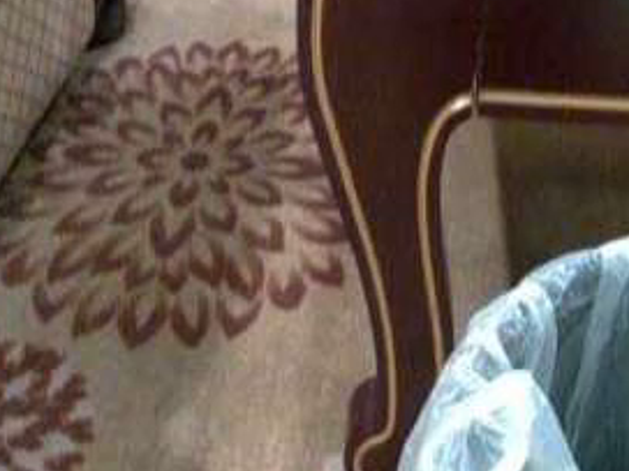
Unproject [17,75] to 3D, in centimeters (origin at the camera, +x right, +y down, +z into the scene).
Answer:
(-37.8, -15.1, 102.3)

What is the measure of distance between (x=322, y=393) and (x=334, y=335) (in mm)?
72

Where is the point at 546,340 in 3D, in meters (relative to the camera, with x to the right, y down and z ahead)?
(0.074, 0.025, 0.233)

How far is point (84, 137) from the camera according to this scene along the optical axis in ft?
3.767

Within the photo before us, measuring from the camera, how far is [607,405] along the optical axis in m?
0.256

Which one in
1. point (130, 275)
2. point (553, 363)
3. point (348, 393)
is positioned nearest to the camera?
point (553, 363)

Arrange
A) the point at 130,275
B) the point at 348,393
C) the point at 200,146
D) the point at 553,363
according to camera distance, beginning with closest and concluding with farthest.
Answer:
the point at 553,363 < the point at 348,393 < the point at 130,275 < the point at 200,146

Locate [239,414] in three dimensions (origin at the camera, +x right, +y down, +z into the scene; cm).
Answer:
(-7.8, 14.2, 79.1)

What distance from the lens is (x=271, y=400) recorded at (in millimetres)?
803

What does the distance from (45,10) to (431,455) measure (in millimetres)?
1013

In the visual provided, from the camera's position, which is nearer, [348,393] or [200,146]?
[348,393]

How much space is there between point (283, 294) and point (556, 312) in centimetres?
68.3

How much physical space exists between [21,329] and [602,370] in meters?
0.771

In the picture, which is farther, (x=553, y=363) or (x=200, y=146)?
(x=200, y=146)

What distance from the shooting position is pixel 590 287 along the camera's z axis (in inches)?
9.52

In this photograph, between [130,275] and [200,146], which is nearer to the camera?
[130,275]

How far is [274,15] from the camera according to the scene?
1403 millimetres

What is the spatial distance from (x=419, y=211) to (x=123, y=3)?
906 millimetres

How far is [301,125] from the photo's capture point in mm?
1156

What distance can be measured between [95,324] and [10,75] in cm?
28.4

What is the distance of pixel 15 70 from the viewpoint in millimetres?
1015

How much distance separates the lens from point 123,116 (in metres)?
1.180

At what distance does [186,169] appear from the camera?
3.563 ft
